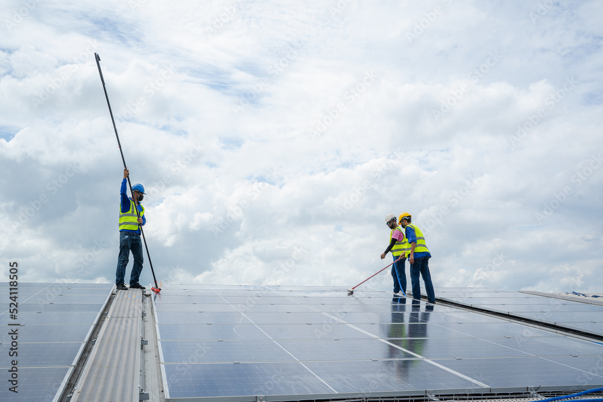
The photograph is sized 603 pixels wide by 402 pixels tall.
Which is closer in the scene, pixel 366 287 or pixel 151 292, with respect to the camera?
pixel 151 292

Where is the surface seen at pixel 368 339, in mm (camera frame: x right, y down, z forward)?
(922, 1910, 6363)

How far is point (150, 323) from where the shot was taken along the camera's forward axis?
7.07 m

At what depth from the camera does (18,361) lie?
4.60 m

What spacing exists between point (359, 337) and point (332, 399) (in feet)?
7.82

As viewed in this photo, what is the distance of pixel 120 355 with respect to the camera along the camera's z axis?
5.15 meters

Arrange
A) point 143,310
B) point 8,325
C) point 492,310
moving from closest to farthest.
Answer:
point 8,325
point 143,310
point 492,310

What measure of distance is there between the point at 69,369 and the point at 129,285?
7112 millimetres

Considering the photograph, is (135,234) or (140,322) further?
(135,234)

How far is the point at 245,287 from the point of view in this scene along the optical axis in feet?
42.7

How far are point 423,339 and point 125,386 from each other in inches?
162

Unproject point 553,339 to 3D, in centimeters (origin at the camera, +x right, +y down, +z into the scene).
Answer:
(391, 214, 714)

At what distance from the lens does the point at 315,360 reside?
17.0 feet

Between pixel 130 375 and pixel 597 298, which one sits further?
pixel 597 298

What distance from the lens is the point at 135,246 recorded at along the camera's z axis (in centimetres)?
1151

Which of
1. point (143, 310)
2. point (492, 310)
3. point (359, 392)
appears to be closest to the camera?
point (359, 392)

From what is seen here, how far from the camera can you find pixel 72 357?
15.8 feet

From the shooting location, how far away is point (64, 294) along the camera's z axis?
1012 centimetres

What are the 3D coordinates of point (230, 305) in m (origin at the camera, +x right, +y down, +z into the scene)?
(-1.42, 2.09, 9.20)

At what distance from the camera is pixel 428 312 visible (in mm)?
9336

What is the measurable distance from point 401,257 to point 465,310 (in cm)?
251

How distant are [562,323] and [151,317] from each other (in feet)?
24.0

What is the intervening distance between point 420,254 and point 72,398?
31.5ft
